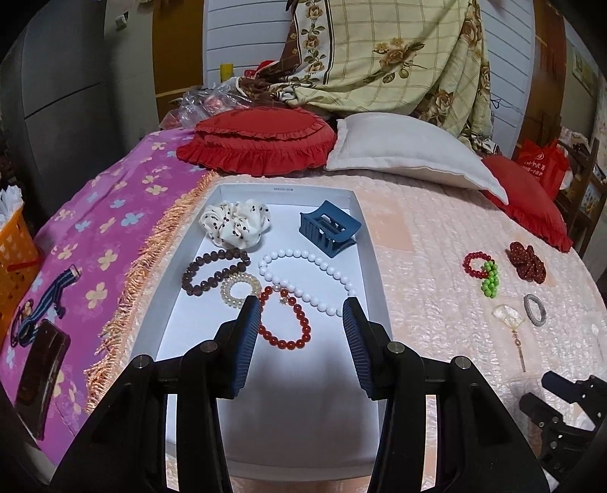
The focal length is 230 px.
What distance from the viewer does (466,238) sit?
32.3cm

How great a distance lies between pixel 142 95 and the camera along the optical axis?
3.104 feet

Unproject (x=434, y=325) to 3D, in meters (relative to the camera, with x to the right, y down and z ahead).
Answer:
(0.143, 0.083, 0.210)

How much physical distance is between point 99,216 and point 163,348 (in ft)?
1.106

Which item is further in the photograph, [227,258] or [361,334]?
[227,258]

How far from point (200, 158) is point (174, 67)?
3.187 ft

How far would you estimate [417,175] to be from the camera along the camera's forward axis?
1.367 feet

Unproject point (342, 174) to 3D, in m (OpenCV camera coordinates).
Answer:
(0.082, -0.144, 0.435)

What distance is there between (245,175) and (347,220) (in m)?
0.238

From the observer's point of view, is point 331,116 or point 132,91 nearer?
point 331,116

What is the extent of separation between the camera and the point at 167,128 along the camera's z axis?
0.717 m

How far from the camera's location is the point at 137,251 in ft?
0.880

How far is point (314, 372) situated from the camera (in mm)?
177

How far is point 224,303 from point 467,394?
0.698 ft

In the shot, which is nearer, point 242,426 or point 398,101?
point 242,426

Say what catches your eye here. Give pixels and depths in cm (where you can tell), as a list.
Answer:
- red bead bracelet (286,322)
- white pillow (410,152): 39.7 cm
- purple flowered cloth (95,228)
- dark phone (40,372)
- white scrunchie (235,224): 25.2 cm
- white bead necklace (307,281)

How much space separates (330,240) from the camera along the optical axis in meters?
0.261

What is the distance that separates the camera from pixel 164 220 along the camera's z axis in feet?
1.045
